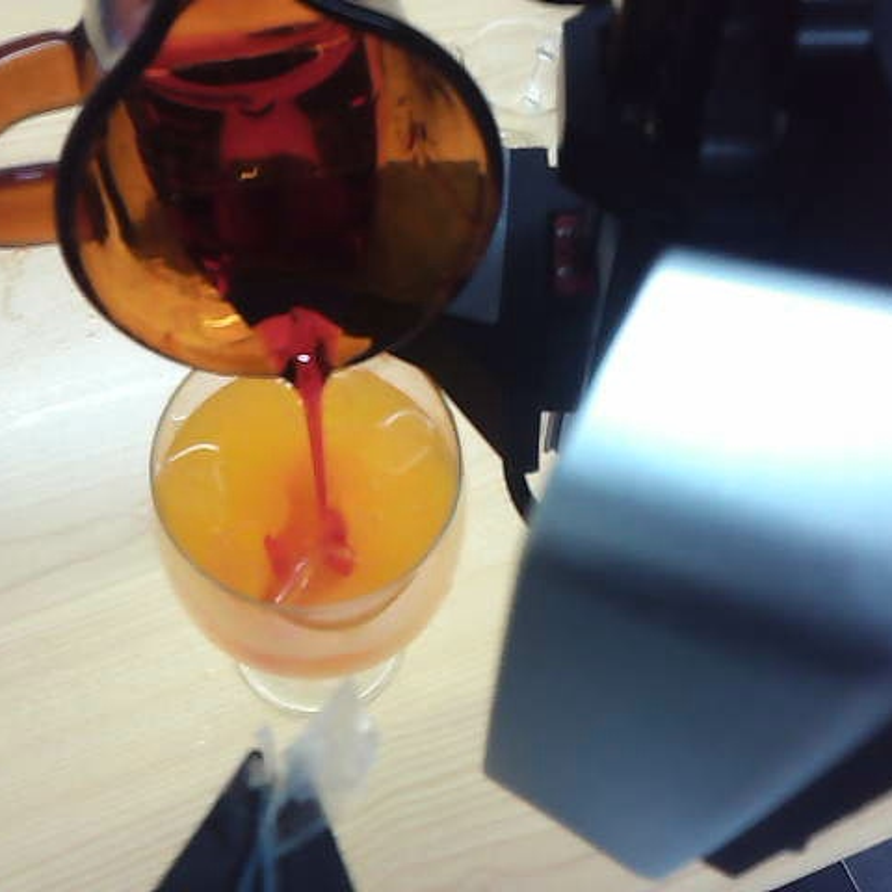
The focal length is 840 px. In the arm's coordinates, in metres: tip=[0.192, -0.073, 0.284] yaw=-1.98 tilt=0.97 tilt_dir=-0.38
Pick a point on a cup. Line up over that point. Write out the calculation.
Cup: pixel (279, 186)
Going straight down, the gripper lands at: (346, 847)
Error right in the image ≈ -0.003 m
Error up in the image ≈ 0.080 m
Image right, in the arm's axes = (cos(yaw), sin(yaw)) = (cos(-1.98), sin(-1.98)) = (-0.398, -0.917)
Image up, in the arm's axes = (-sin(yaw), cos(yaw)) = (0.917, -0.398)
Move = error right × image right + error up × image up = -0.003 × (-0.398, -0.917) + 0.080 × (0.917, -0.398) = (0.075, -0.029) m
Target = tip + move = (0.192, -0.073) + (0.075, -0.029) = (0.267, -0.102) m
Distance to move = √(0.075² + (-0.029)²) = 0.080 m
Already lined up (within 0.02 m)? 0.080 ≥ 0.02, so no
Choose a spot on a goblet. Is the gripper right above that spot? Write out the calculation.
Goblet: pixel (307, 513)
Going straight down, the gripper lands at: (346, 847)
Error right in the image ≈ -0.005 m
Error up in the image ≈ 0.062 m
Image right, in the arm's axes = (cos(yaw), sin(yaw)) = (cos(-1.98), sin(-1.98)) = (-0.398, -0.917)
Image up, in the arm's axes = (-sin(yaw), cos(yaw)) = (0.917, -0.398)
Move = error right × image right + error up × image up = -0.005 × (-0.398, -0.917) + 0.062 × (0.917, -0.398) = (0.059, -0.020) m
Target = tip + move = (0.192, -0.073) + (0.059, -0.020) = (0.251, -0.093) m
Distance to move = √(0.059² + (-0.020)²) = 0.062 m
Lined up (within 0.02 m)? 0.062 ≥ 0.02, so no
